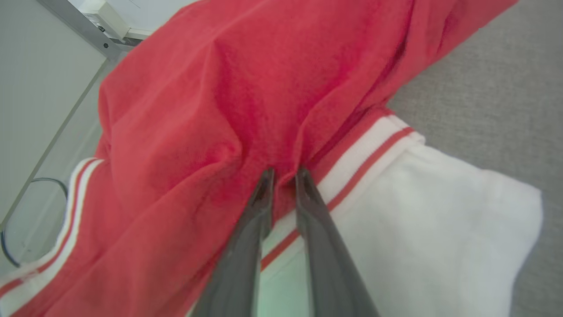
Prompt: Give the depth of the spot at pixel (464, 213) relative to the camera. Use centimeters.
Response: Roughly 7.7 centimeters from the viewpoint.

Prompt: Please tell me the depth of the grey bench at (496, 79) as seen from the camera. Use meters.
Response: Estimated at 0.092 meters.

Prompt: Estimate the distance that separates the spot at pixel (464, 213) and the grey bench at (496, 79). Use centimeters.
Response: Straight line: 6.6 centimeters.

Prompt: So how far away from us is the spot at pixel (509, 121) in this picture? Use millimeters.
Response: About 85 millimeters.

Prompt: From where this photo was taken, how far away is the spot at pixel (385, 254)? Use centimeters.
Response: Close to 7.9 centimeters.

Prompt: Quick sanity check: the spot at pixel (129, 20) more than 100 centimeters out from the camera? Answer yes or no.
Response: no

